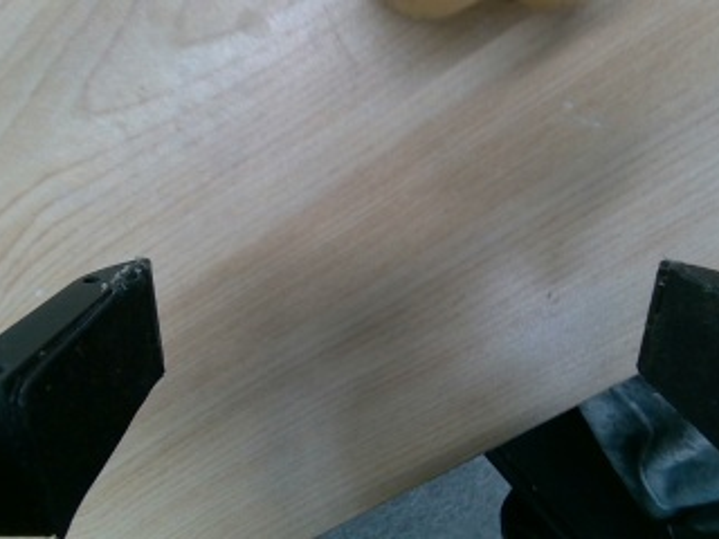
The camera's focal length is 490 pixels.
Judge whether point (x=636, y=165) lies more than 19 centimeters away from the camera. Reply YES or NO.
NO.

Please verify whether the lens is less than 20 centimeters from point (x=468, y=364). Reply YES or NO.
YES.

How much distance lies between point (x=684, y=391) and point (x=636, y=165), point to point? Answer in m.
0.053 meters.

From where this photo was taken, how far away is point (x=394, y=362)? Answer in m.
0.126 meters.

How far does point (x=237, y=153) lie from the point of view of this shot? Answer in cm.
11.5 centimeters.

